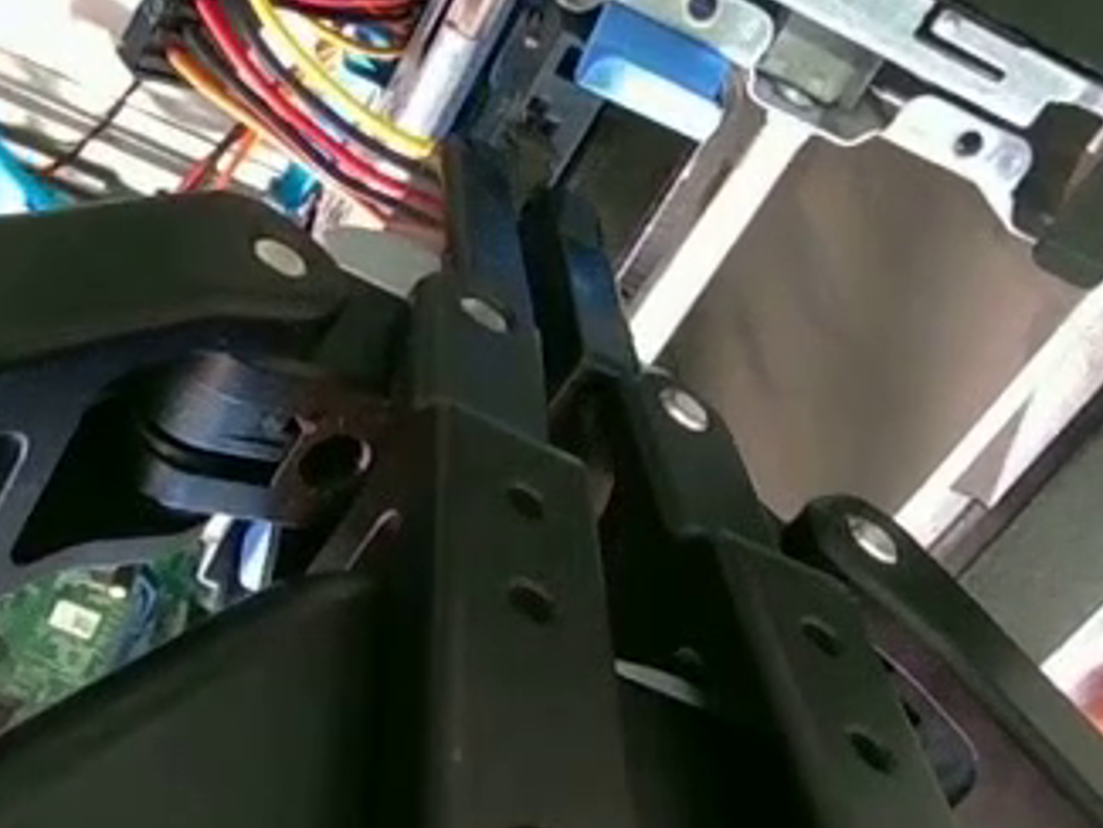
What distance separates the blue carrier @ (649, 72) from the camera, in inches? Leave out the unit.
5.8
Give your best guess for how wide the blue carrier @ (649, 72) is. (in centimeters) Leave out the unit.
1.0
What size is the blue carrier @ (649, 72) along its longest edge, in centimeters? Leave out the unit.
1.7
